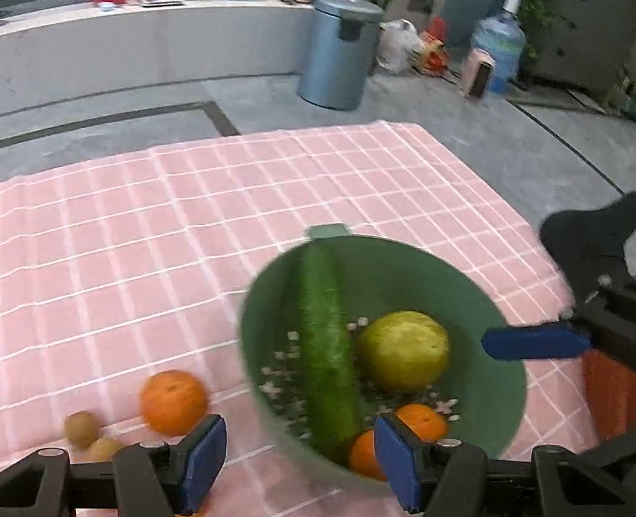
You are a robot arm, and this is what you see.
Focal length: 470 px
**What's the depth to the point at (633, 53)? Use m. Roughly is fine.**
about 2.5 meters

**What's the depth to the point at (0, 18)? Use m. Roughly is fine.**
about 1.2 meters

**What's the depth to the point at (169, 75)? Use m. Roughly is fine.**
about 1.5 meters

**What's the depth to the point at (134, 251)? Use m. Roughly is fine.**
about 0.4 meters

